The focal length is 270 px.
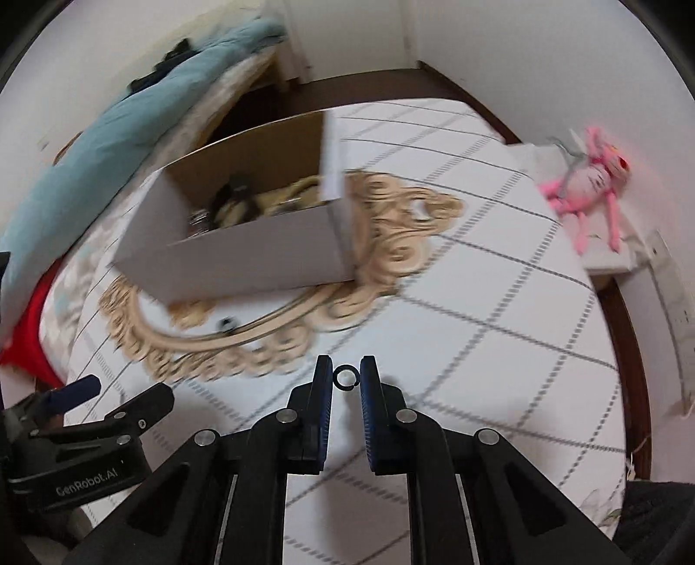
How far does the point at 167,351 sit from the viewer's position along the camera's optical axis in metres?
0.177

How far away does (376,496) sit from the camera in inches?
4.46

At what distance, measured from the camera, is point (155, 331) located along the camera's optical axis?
0.189 meters

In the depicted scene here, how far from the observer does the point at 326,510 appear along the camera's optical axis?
11.3 centimetres

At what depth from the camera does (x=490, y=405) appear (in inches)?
4.92

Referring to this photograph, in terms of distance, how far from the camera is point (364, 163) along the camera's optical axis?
0.236 meters

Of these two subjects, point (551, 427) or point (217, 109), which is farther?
point (217, 109)

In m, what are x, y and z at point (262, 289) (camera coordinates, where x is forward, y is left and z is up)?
(0.181, 0.058, 0.004)

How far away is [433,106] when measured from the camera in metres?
0.283

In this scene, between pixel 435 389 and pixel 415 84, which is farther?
pixel 415 84

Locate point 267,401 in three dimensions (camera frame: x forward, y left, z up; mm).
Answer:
(149, 47, -64)

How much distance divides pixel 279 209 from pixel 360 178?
0.077 m

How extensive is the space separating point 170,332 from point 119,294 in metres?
0.123

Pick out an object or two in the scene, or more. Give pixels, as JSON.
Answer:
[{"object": "small black ring", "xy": [345, 376]}]

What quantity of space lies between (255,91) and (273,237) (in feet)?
7.385

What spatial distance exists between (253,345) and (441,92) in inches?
68.16

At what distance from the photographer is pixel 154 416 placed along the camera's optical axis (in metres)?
0.093

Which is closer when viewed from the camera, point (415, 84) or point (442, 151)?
point (442, 151)
